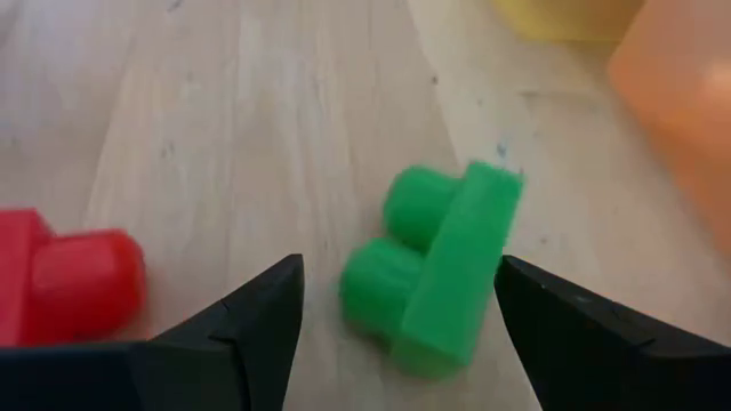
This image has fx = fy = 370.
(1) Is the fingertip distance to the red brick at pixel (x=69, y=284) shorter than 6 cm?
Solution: no
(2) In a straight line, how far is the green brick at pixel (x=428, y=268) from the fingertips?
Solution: Looks like 1.2 cm.
